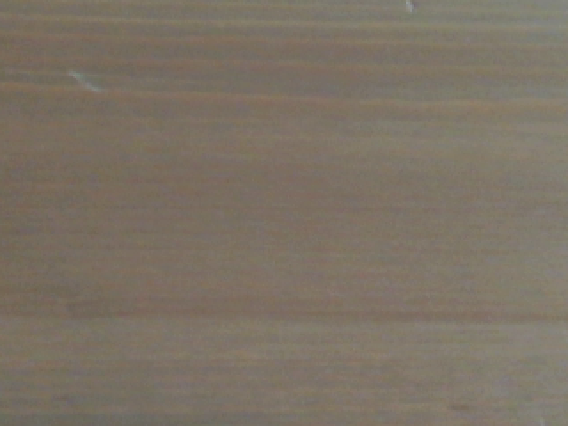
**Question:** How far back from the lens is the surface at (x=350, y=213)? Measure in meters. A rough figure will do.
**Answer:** Depth: 0.25 m.

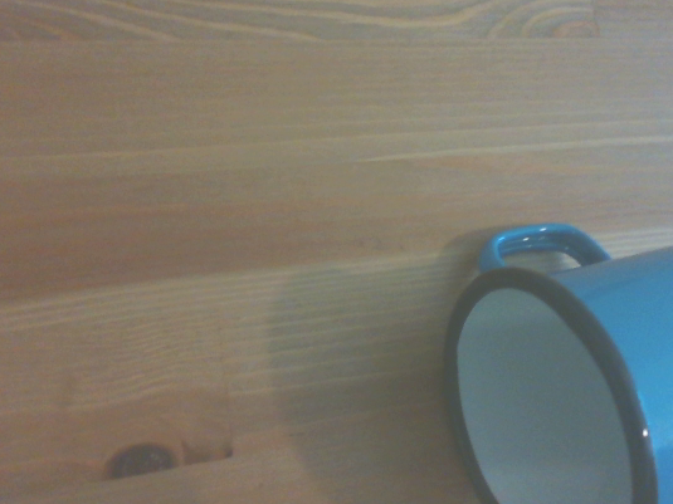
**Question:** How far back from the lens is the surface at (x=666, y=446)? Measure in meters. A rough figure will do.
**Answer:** Depth: 0.18 m.

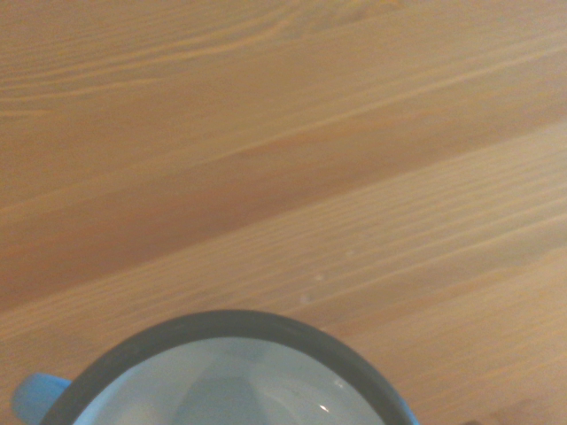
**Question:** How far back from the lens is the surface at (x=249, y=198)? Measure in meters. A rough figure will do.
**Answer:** Depth: 0.23 m.

